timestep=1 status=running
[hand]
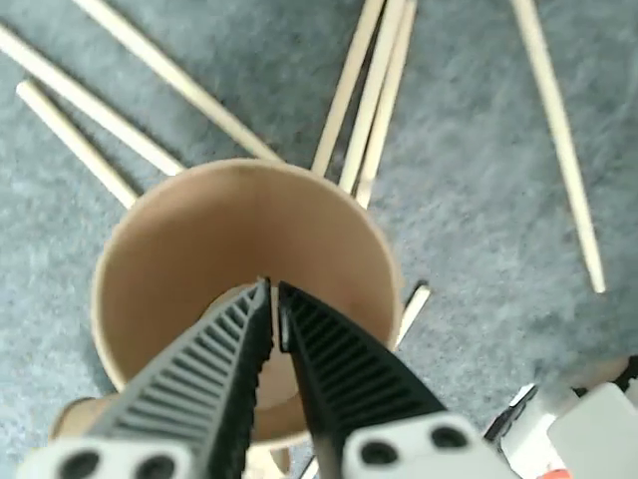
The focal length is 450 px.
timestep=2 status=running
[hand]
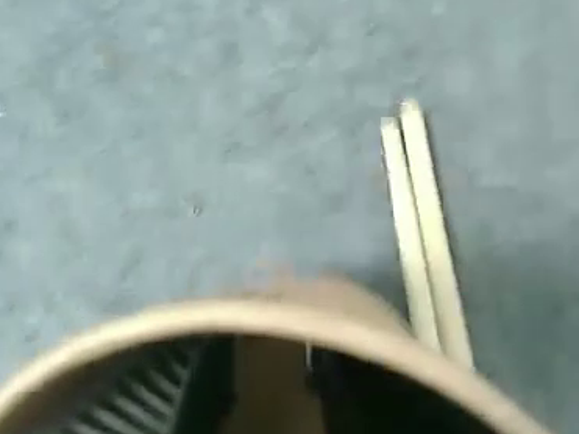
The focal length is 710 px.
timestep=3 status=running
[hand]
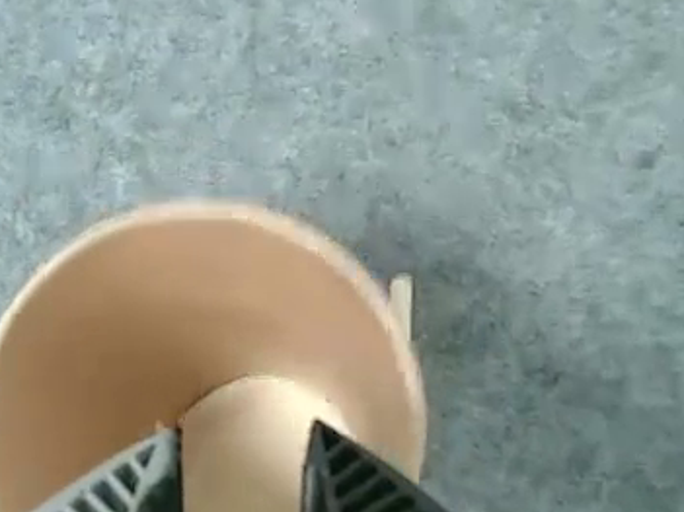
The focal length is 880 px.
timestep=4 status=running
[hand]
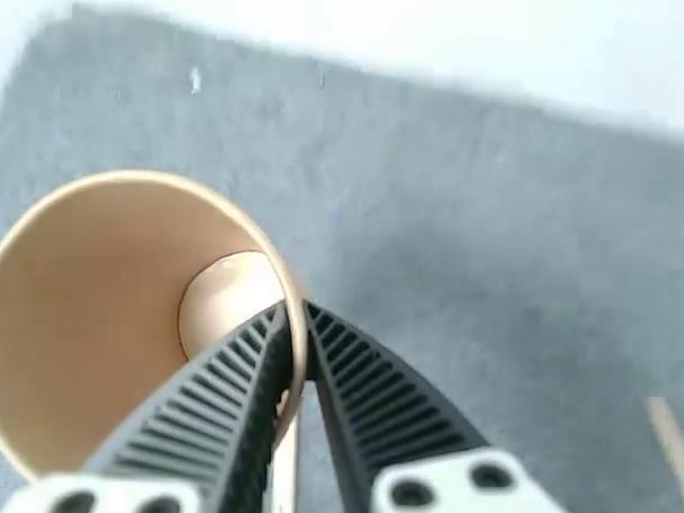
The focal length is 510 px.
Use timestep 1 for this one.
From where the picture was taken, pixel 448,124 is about 190 mm away.
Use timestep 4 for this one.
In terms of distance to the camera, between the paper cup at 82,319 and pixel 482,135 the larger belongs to pixel 482,135.
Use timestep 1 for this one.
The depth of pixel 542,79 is 184 mm.
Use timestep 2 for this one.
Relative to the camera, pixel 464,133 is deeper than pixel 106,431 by 70 mm.
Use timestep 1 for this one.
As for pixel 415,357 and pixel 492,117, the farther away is pixel 415,357.
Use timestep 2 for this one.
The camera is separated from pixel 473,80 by 165 mm.
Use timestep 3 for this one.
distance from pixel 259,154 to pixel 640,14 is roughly 114 mm
